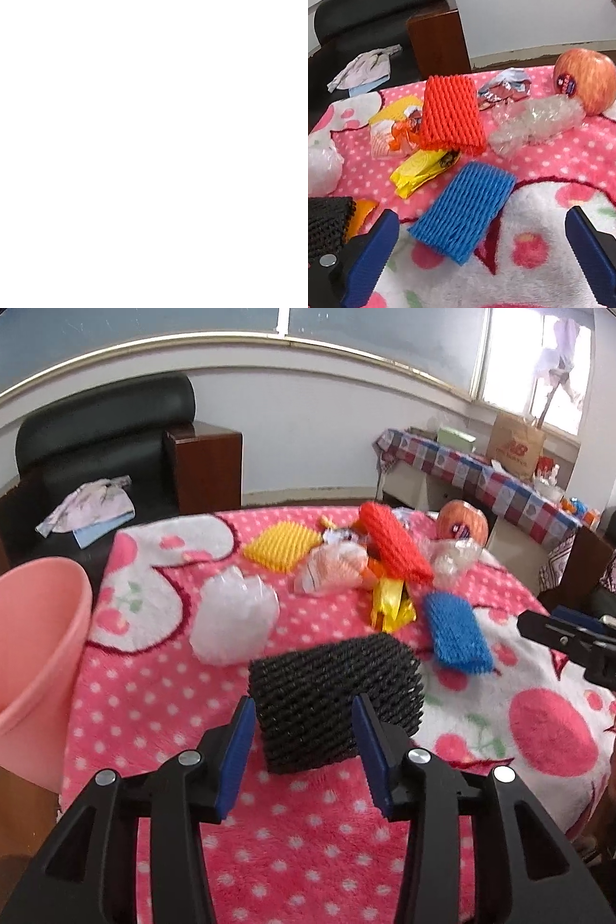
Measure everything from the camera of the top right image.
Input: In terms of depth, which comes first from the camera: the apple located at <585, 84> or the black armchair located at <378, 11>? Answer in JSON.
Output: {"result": "apple"}
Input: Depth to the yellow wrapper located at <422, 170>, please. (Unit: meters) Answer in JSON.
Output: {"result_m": 0.228}
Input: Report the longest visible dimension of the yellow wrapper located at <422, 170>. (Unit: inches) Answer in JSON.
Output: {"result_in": 2.4}
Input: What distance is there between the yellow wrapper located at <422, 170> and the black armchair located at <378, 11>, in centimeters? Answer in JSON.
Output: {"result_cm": 125.8}
